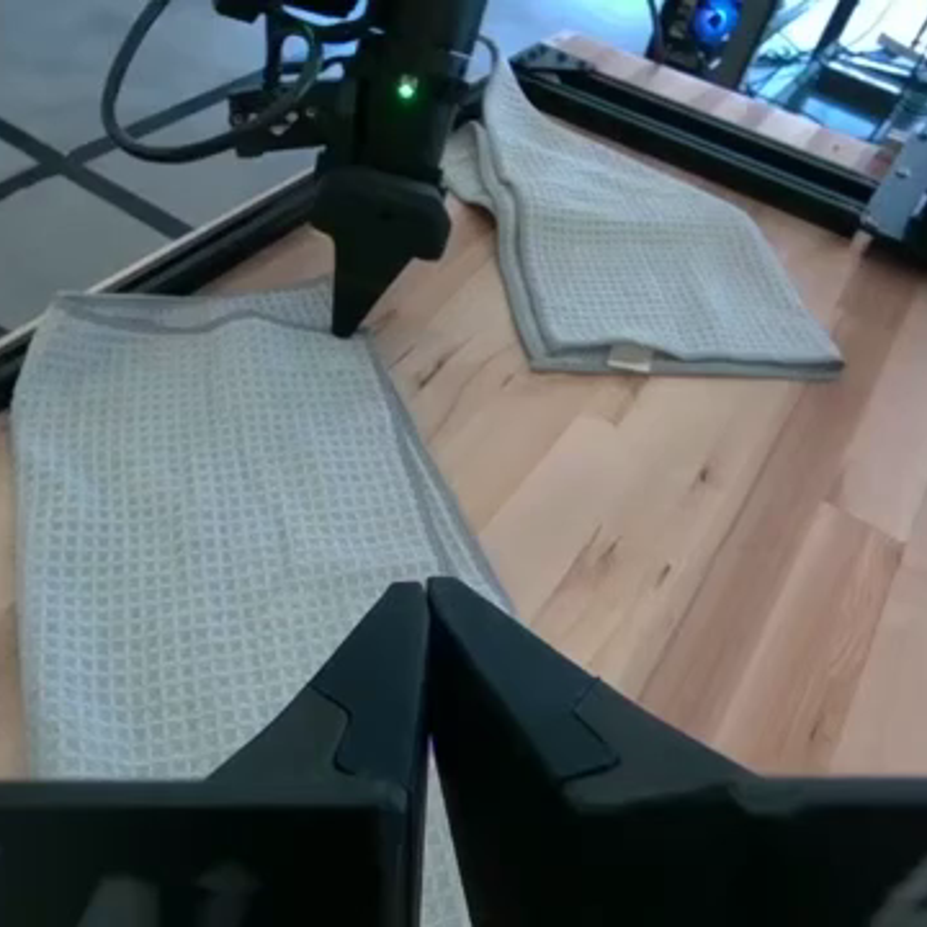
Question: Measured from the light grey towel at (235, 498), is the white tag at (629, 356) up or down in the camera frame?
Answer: up

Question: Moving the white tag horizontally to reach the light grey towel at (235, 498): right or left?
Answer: left

